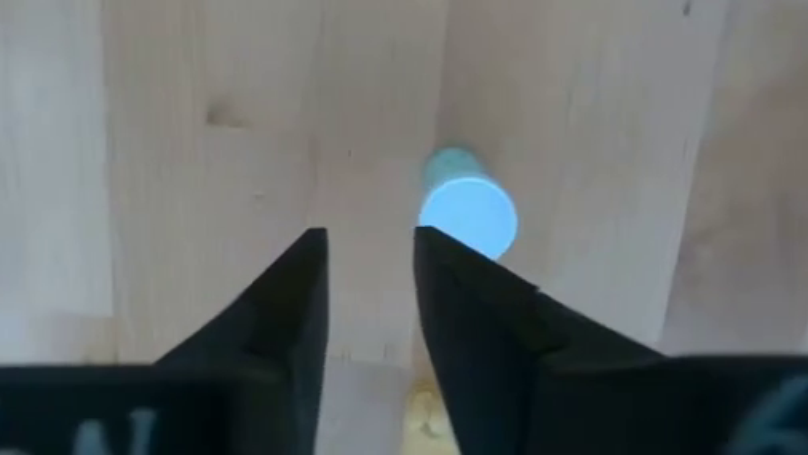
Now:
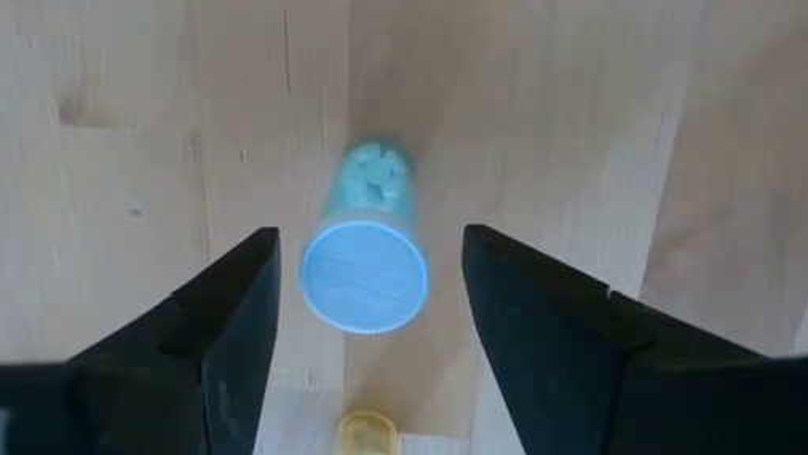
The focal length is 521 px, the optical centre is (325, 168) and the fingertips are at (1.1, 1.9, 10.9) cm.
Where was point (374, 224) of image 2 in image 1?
[479, 183]
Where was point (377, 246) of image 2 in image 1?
[480, 199]
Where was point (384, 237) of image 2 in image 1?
[488, 191]
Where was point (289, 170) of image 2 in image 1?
[385, 167]
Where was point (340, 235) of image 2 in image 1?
[451, 191]
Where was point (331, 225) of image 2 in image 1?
[439, 187]
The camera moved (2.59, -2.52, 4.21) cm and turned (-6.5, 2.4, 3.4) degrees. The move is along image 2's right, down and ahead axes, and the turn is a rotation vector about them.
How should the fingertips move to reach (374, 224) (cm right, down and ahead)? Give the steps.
Same point in image 1: (479, 183)
Lens distortion: small
Corrected for the turn = (479, 183) rotated by (6.5, -2.4, -3.4) degrees = (455, 116)
Shift in y = 116 - 224 = -108 px
Pixels from centre = 116 - 168 = -52 px
Depth = (focal length · move down - pixels from centre · move ahead) / shift = (521 · (-2.52) - (-52) · 4.21) / (-108) = (-1312.92 - (-218.92)) / (-108) = -1094 / (-108) = 10.1 cm
Right of the camera = (x - centre x) · depth / focal length = (374 - 325) · 10.1 / 521 = 0.9 cm
Down from the camera = (y - centre y) · depth / focal length = (224 - 168) · 10.1 / 521 = 1.1 cm
Offset = (right, down, depth) - fingertips = (0.9, 1.1, 10.1) - (1.1, 1.9, 10.9) = (-0.2, -0.8, -0.8) cm
Between the fingers? maybe
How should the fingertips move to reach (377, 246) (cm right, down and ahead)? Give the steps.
Same point in image 1: (480, 199)
Lens distortion: small
Corrected for the turn = (480, 199) rotated by (6.5, -2.4, -3.4) degrees = (456, 131)
Shift in y = 131 - 246 = -115 px
Pixels from centre = 131 - 168 = -37 px
Depth = (focal length · move down - pixels from centre · move ahead) / shift = (521 · (-2.52) - (-37) · 4.21) / (-115) = (-1312.92 - (-155.77)) / (-115) = -1157.15 / (-115) = 10.1 cm
Right of the camera = (x - centre x) · depth / focal length = (377 - 325) · 10.1 / 521 = 1.0 cm
Down from the camera = (y - centre y) · depth / focal length = (246 - 168) · 10.1 / 521 = 1.5 cm
Offset = (right, down, depth) - fingertips = (1.0, 1.5, 10.1) - (1.1, 1.9, 10.9) = (-0.1, -0.4, -0.8) cm
Between the fingers? yes
